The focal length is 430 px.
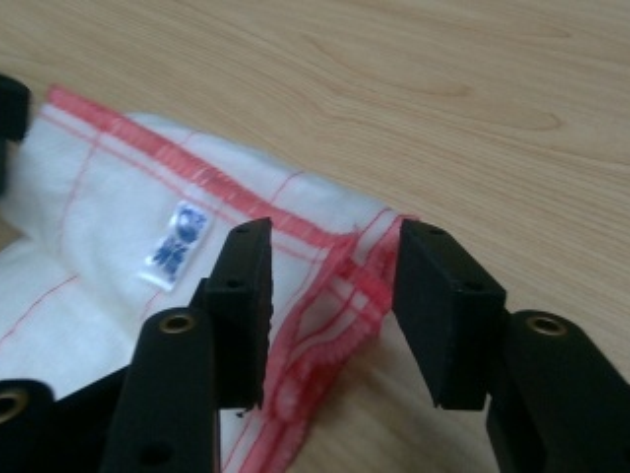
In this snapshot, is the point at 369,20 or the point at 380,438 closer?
the point at 380,438

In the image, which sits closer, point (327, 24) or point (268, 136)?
point (268, 136)

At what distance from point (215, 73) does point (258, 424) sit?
182 millimetres

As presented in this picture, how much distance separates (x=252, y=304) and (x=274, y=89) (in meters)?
0.171

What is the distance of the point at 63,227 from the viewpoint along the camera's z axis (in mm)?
146

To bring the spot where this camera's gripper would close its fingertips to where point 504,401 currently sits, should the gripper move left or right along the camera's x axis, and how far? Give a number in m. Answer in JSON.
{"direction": "right", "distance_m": 0.026}

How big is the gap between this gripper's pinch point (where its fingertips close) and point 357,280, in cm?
2.8

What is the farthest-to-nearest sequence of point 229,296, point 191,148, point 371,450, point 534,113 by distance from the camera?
point 534,113 > point 191,148 > point 371,450 > point 229,296

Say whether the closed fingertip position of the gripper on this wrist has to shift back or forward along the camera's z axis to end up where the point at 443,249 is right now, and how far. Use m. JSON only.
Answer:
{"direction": "back", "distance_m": 0.025}

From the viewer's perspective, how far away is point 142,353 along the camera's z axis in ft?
0.204

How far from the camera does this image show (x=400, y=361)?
5.51 inches

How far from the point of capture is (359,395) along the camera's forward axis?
0.135m

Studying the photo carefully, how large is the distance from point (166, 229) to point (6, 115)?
75 mm

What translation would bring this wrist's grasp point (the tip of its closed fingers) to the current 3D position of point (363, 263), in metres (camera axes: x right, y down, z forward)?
(0.013, 0.002, 0.027)

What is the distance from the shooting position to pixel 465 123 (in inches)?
7.67

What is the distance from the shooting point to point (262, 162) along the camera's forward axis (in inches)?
6.39

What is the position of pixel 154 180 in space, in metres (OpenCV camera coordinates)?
(-0.055, -0.019, 0.143)

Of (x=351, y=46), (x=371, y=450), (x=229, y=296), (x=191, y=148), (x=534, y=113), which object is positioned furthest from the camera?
(x=351, y=46)

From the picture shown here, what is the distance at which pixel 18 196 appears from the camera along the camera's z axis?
0.492 ft

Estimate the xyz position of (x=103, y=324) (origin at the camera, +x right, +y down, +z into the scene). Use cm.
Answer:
(-7.2, 3.0, 14.1)

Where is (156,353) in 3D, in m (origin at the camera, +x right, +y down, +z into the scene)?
(-0.024, 0.017, 0.062)

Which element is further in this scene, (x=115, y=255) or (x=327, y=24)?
(x=327, y=24)

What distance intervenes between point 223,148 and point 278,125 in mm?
47

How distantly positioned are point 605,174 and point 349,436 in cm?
14.1

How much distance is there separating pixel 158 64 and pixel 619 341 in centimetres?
25.0

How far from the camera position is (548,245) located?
0.158 metres

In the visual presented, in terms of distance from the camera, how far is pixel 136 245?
140 millimetres
